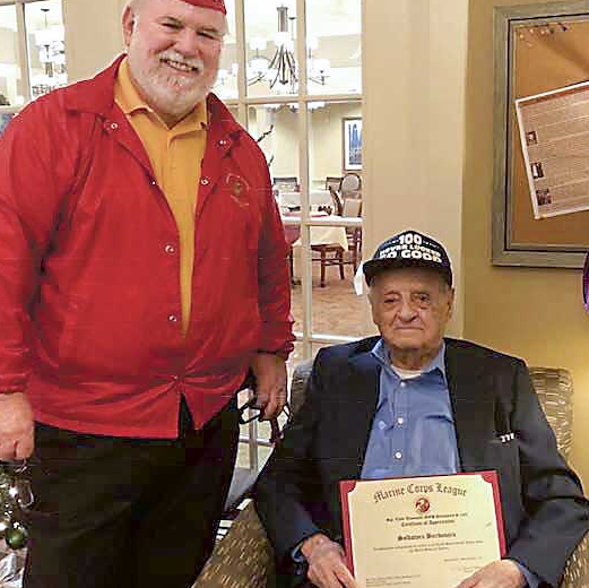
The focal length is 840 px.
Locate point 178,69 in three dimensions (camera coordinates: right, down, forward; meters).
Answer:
(-0.21, -0.40, 1.47)

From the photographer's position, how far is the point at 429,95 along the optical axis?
198 cm

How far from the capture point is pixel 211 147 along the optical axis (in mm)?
1587

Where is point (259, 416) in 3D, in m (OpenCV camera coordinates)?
(-0.08, 0.27, 1.86)

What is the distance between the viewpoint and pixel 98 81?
1.50 meters

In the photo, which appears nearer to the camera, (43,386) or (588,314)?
(43,386)

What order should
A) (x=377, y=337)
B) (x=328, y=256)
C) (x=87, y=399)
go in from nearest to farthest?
(x=87, y=399) → (x=377, y=337) → (x=328, y=256)

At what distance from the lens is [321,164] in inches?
86.1

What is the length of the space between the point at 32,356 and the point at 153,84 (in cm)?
53

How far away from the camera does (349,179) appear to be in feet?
7.04

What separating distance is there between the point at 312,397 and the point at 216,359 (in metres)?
0.27

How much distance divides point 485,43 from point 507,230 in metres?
0.43

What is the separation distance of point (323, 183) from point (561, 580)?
1140 mm

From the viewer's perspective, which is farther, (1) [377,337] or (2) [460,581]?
(1) [377,337]

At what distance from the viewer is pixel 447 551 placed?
60.6 inches

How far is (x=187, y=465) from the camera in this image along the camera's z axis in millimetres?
1642

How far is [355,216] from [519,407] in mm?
705

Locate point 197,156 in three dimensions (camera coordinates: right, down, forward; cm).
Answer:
(-18, -26, 156)

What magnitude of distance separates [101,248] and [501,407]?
841mm

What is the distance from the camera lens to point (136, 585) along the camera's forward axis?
5.55ft

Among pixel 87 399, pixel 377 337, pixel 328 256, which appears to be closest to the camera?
pixel 87 399

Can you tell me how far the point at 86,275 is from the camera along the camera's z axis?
1.45 meters

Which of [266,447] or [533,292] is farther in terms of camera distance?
[266,447]
